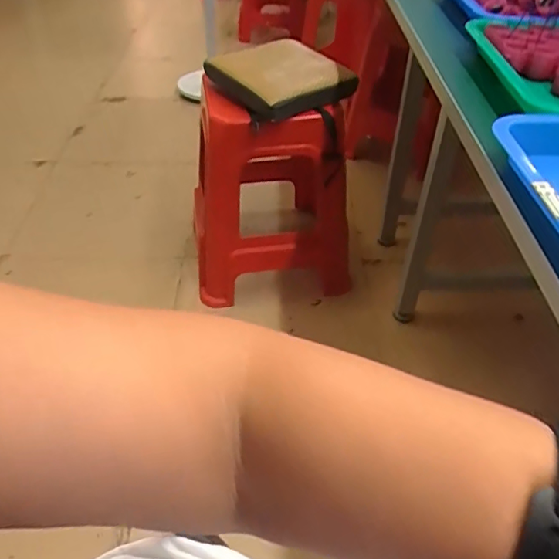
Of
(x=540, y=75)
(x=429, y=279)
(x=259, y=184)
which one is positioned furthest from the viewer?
(x=259, y=184)

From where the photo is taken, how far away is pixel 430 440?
0.575 feet

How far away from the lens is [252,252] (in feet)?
4.725

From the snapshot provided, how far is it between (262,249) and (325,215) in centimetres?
19.3

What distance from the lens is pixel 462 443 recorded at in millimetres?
176

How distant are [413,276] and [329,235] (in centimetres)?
26.0

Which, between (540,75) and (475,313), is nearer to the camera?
(540,75)

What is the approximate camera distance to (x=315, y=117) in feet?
4.114

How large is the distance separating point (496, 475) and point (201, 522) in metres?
0.117

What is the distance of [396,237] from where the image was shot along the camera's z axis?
1724mm

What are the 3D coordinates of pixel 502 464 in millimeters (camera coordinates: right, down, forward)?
(71, 59, 171)

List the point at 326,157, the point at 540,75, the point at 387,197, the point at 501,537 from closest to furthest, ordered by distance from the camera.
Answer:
the point at 501,537, the point at 540,75, the point at 326,157, the point at 387,197

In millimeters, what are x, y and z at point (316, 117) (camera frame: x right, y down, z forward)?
(88, -381, 1260)

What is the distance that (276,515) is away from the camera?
7.88 inches

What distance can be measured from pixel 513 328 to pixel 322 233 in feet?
2.053

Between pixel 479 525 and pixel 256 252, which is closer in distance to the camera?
pixel 479 525

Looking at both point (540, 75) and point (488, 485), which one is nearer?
point (488, 485)

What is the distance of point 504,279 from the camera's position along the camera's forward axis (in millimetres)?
1429

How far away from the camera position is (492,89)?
622mm

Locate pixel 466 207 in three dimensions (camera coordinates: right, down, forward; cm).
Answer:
(44.0, -17.0, 126.0)

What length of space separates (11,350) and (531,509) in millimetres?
161

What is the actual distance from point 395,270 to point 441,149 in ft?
1.845

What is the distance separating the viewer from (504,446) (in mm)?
176
